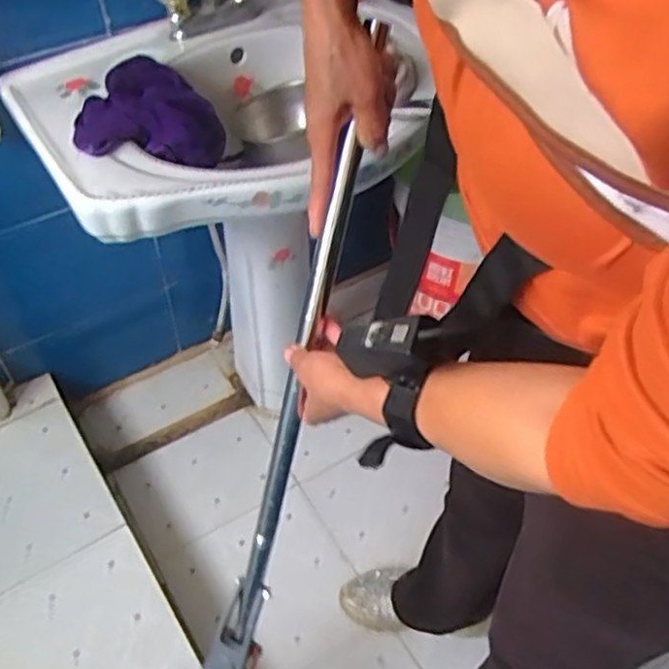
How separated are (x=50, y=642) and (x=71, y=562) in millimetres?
124

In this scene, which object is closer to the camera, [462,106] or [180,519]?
[462,106]

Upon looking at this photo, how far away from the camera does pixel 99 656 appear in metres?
1.007

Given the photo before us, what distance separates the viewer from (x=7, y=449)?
1229 mm

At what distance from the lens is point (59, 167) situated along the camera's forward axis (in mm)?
813

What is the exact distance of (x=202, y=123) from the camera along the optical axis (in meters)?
0.843

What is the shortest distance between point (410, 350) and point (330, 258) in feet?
0.667

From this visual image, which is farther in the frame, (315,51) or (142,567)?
(142,567)

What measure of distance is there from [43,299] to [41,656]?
0.634 metres

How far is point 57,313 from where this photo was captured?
1322mm

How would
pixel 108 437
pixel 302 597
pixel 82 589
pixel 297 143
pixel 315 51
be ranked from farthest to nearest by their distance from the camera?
1. pixel 108 437
2. pixel 302 597
3. pixel 82 589
4. pixel 297 143
5. pixel 315 51

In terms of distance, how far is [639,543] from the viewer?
1.359ft

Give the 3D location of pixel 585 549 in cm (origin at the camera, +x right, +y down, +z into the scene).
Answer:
(16.6, 14.2, 45.3)

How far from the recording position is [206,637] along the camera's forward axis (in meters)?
1.142

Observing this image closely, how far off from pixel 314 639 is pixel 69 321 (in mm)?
764

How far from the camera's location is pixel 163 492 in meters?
1.326

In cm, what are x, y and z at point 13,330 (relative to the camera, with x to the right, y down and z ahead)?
(-59.6, -0.7, 125.5)

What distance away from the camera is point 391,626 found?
1.144m

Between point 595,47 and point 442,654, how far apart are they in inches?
44.98

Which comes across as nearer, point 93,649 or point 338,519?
point 93,649

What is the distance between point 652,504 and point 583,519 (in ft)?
0.675

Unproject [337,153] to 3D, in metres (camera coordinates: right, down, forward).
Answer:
(0.002, -0.144, 0.560)

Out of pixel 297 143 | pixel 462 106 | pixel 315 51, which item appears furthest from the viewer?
pixel 297 143
